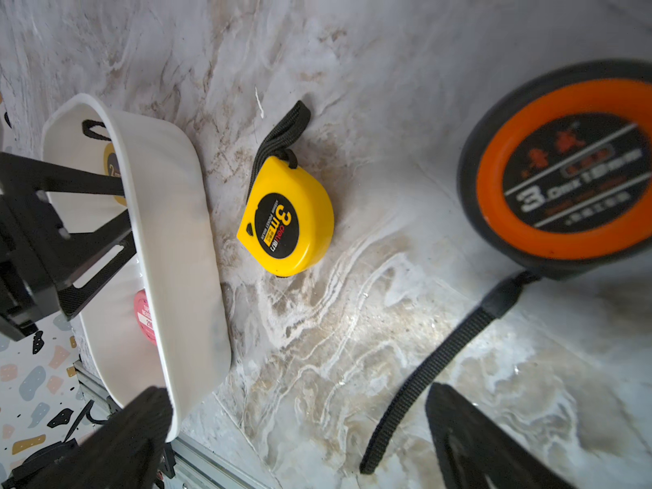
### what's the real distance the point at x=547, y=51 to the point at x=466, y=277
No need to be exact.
About 0.09 m, straight-line.

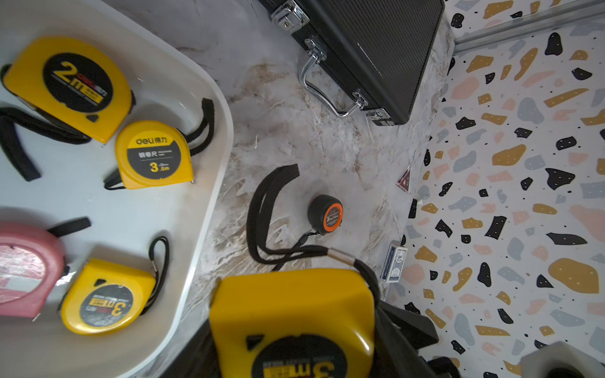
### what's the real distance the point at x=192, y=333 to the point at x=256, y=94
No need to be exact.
About 0.25 m, straight-line.

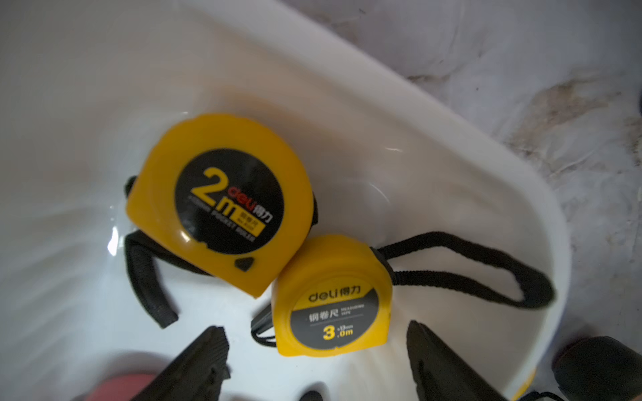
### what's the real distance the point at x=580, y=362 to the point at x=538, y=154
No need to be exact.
About 0.17 m, straight-line.

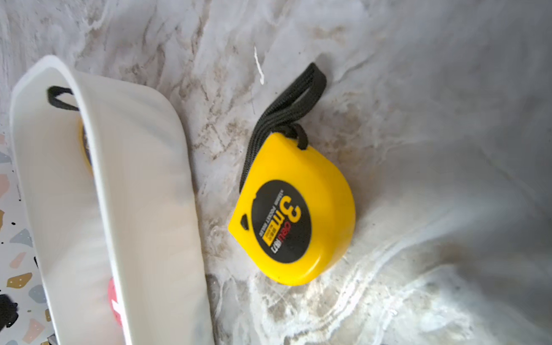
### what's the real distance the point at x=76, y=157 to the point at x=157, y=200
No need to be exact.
About 0.15 m, straight-line.

